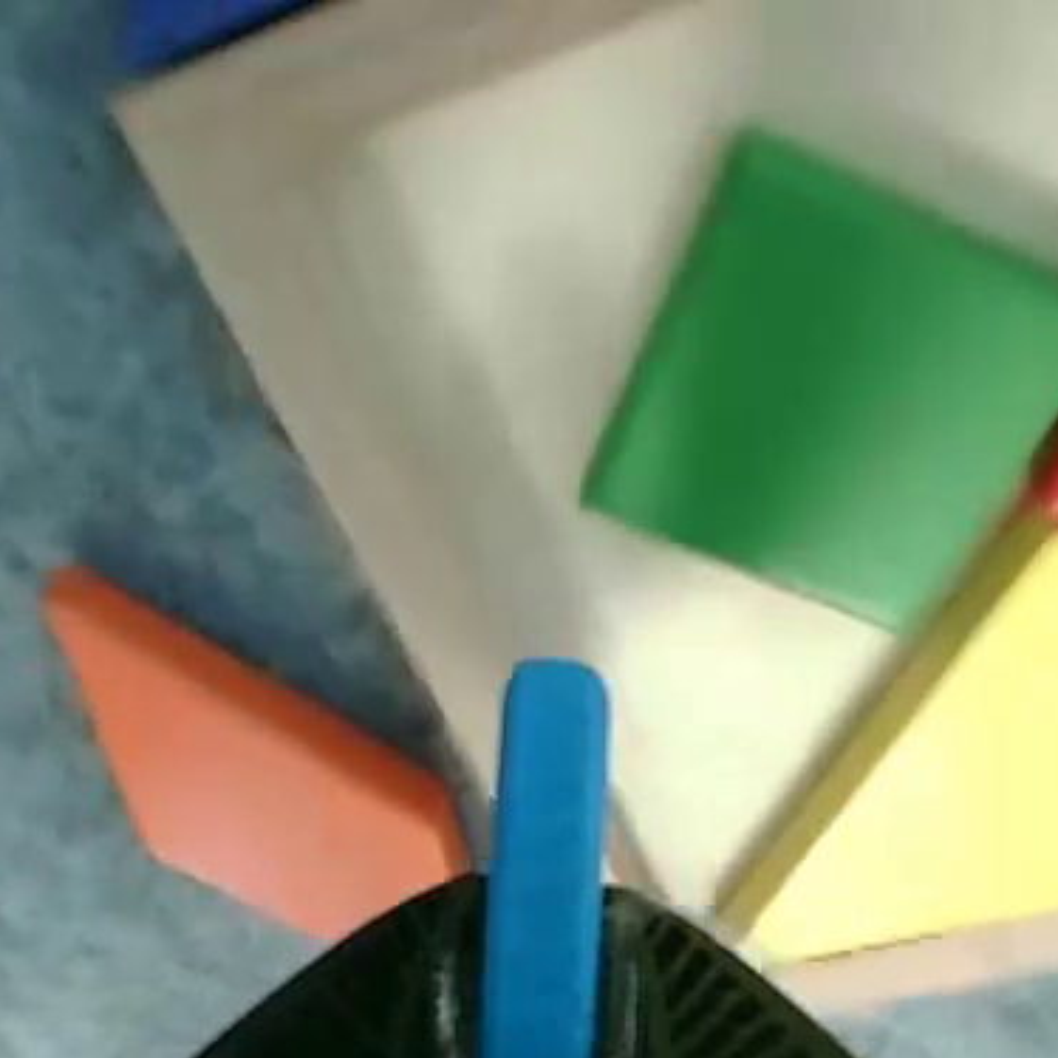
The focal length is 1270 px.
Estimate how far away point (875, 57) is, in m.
0.102
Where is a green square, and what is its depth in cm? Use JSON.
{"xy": [852, 383], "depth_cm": 11.4}
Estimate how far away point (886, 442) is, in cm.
11.6
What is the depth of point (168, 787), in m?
0.145
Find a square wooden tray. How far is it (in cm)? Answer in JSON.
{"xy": [284, 258], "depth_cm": 11.6}
